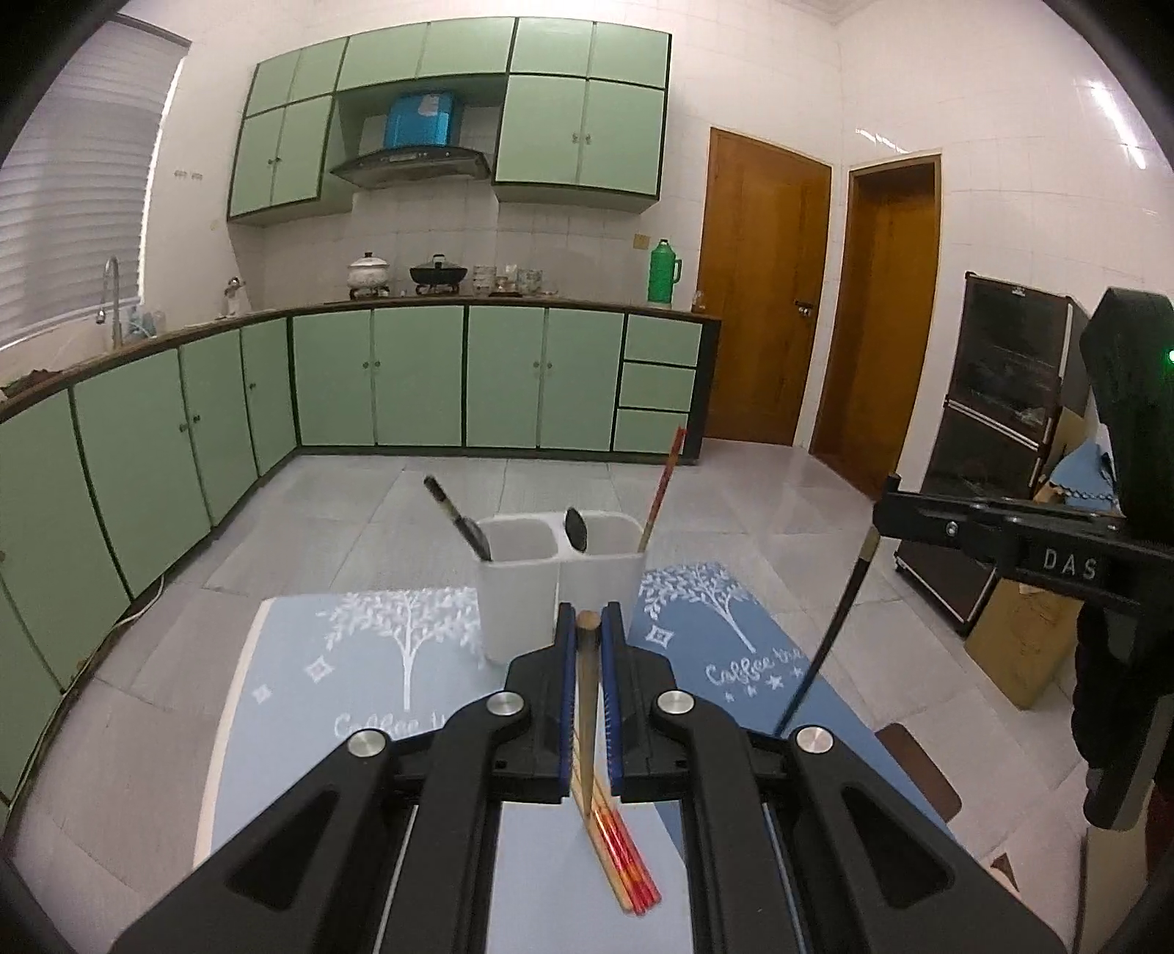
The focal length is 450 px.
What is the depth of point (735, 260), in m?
2.34
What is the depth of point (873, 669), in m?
1.05
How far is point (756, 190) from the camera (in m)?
2.13
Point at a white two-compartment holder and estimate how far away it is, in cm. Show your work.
Location: (536, 571)
Edges: (478, 591), (640, 578)
Size in pixels = sqrt((640 - 478)^2 + (591 - 578)^2) = 163 px
Actual size ≈ 13.6 cm
Depth = focal length * actual size / size in pixels = 450 * 13.6 / 163 = 37.5 cm
